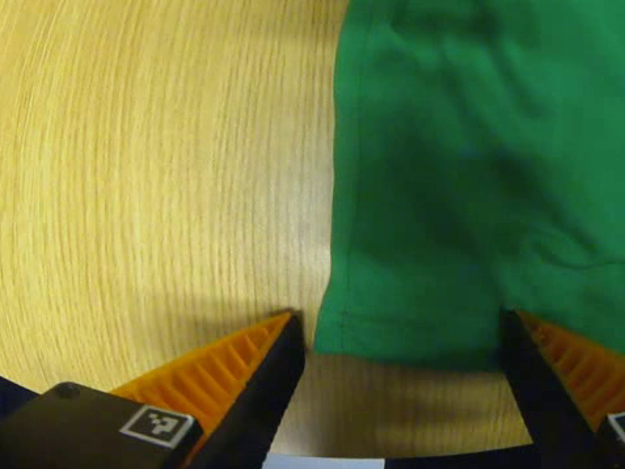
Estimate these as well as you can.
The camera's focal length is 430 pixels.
Query: How far away does the surface at (228, 333) sit from the point where this was shot, in centimetres? Just the number.
Result: 16.2
Query: How far does the camera sit from the surface at (110, 381), in centimetres? Just the number.
Result: 17.4
Query: Estimate the real-world distance between the surface at (108, 123) and the surface at (110, 381). Answer in centimetres. Just the number.
Result: 13.1
Query: Would you say the surface at (421, 43) or the surface at (241, 317) is farther from the camera?
Result: surface at (241, 317)
